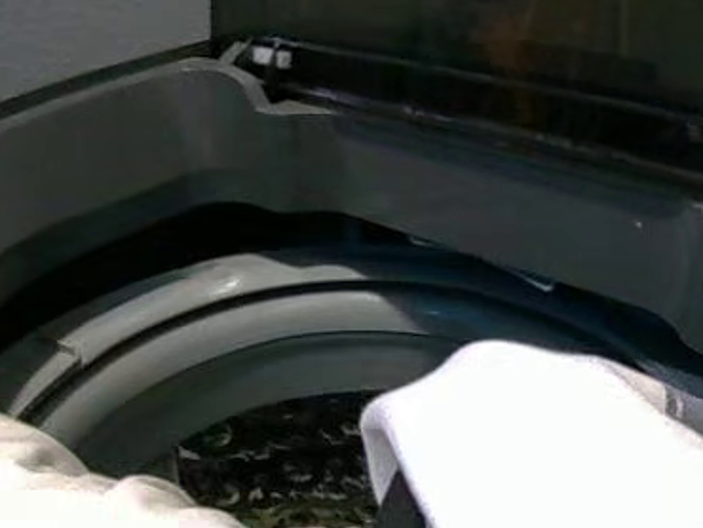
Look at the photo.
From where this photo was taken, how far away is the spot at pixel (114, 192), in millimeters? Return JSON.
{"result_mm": 492}
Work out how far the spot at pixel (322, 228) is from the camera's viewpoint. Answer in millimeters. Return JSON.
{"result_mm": 532}
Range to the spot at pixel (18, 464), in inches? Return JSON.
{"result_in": 6.8}
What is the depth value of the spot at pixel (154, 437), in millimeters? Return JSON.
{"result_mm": 502}
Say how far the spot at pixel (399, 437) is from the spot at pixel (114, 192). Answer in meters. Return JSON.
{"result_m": 0.442}
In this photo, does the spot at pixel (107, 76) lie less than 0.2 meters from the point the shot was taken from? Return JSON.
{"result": false}
